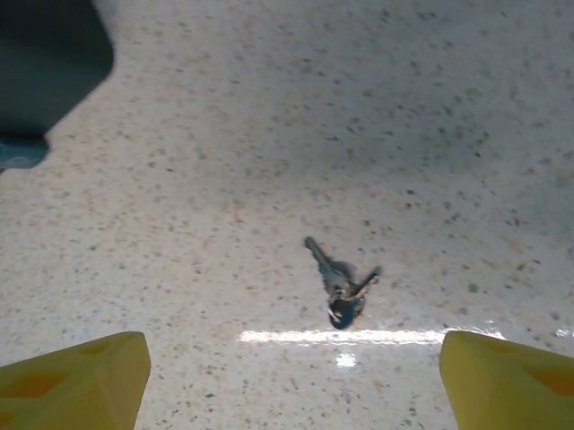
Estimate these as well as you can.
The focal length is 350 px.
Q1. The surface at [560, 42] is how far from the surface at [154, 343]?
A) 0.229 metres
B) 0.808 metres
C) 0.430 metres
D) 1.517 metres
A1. A)

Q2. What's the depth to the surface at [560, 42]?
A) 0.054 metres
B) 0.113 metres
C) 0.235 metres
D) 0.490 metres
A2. B)

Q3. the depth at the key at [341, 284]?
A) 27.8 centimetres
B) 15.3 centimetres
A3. B)

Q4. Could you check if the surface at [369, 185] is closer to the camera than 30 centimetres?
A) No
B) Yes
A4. B)

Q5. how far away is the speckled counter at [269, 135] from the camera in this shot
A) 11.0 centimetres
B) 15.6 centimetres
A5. B)

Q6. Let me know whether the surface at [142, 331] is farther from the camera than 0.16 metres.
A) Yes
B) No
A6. A)

